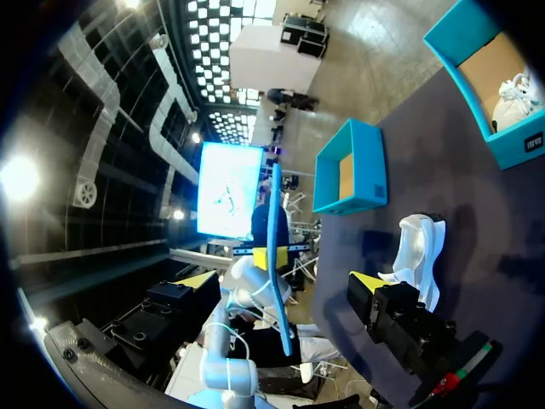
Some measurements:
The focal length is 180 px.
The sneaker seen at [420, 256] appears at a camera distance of 290 millimetres.
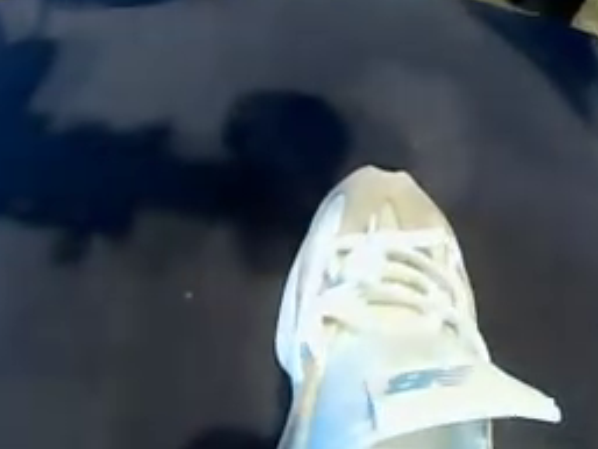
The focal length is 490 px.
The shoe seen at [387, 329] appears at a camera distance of 175 millimetres.
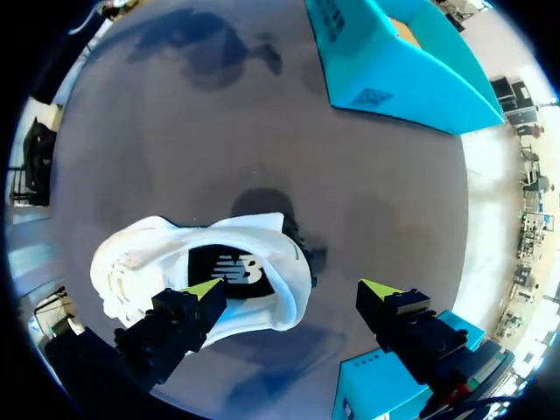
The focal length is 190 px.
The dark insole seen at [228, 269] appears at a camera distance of 161 millimetres.
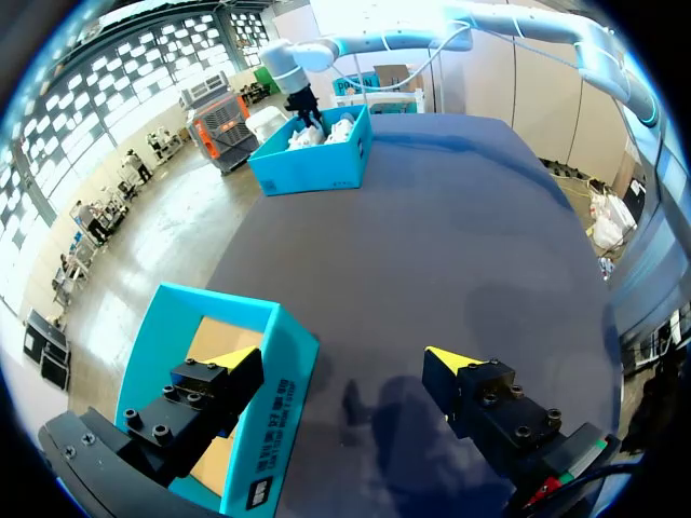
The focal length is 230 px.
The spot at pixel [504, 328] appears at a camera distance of 295 millimetres.
